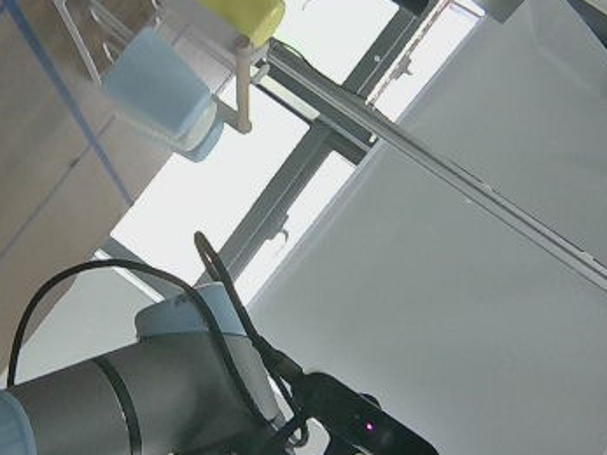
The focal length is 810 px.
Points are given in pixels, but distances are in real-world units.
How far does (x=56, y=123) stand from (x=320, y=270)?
1859 millimetres

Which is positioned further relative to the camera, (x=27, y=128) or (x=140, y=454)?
(x=27, y=128)

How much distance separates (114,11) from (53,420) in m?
0.48

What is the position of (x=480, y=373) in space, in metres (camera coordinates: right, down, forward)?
(0.565, 0.469, 2.697)

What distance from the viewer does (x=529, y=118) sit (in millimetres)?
2992

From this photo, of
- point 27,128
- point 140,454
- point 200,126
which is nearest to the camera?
point 140,454

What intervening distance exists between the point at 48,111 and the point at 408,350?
78.83 inches

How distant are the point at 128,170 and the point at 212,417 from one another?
76.4cm

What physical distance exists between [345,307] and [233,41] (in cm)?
204.4

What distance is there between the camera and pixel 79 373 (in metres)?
0.54

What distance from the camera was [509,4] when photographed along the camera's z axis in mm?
1144

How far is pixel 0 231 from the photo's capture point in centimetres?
95.6

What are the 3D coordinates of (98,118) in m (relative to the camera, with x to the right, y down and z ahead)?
(-0.258, -0.138, 1.006)

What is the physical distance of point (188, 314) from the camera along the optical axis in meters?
0.59

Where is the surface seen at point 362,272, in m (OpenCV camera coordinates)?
(0.194, 0.147, 2.721)

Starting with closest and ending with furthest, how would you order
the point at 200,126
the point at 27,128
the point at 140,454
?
the point at 140,454
the point at 200,126
the point at 27,128

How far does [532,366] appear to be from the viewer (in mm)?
2718

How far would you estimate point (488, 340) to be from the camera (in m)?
2.72

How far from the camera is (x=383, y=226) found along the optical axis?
275.5 centimetres

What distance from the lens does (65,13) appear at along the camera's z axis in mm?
731

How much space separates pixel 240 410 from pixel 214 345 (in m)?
0.05
